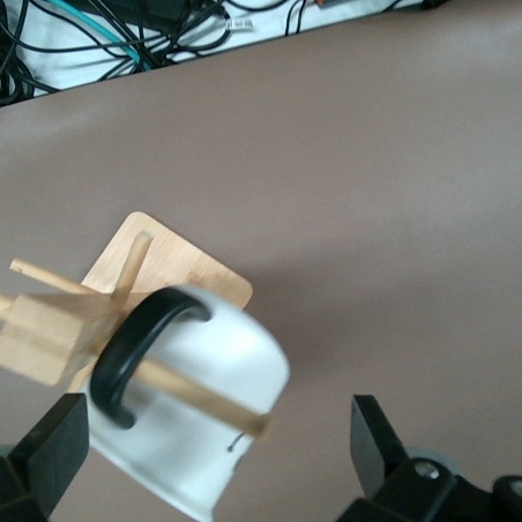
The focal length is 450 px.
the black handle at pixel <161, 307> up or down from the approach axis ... Up.
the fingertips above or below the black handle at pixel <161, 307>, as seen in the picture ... Below.
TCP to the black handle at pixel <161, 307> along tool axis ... 2 centimeters.
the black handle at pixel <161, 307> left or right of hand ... Left.
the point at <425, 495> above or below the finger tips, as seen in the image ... Below.
